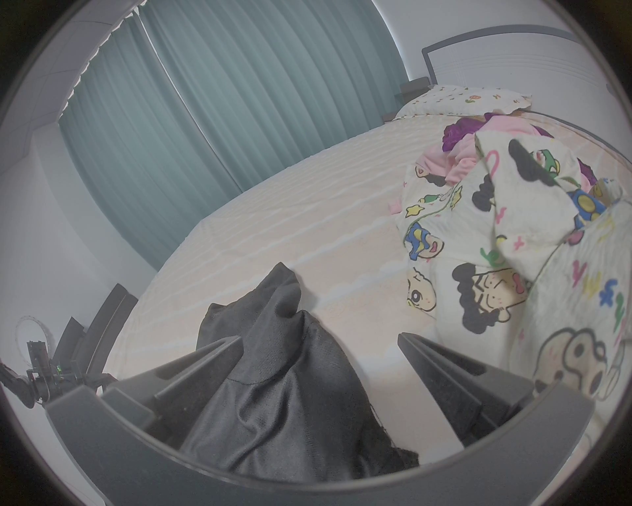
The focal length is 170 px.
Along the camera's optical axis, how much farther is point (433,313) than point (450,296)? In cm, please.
2.1 cm.
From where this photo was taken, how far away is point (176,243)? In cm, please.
163.6 cm.
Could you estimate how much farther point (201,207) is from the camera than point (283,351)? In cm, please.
129.5 cm.
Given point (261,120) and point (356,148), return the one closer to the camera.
Point (356,148).
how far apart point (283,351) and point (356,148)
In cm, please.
74.0 cm.
